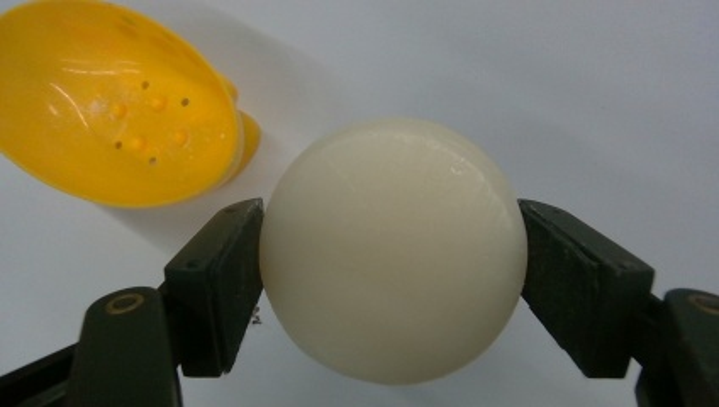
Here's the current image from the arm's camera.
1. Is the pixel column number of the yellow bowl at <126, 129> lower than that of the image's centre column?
yes
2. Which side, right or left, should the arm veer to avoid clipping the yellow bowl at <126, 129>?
right
